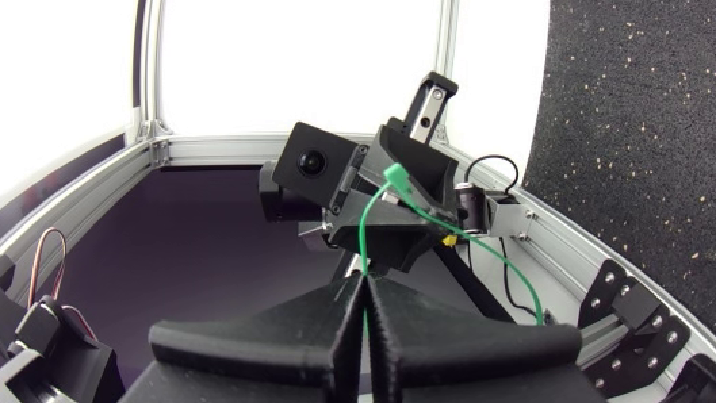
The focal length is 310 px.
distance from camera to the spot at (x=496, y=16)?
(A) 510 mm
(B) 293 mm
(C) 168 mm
A
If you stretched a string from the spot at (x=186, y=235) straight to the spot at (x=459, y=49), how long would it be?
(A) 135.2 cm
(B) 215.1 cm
B
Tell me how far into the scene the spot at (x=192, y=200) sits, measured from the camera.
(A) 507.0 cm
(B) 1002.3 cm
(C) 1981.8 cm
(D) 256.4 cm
D
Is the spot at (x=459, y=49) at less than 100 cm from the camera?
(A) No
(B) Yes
B
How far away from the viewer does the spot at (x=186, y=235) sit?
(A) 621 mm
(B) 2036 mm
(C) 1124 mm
B
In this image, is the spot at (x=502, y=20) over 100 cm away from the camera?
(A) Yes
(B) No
B
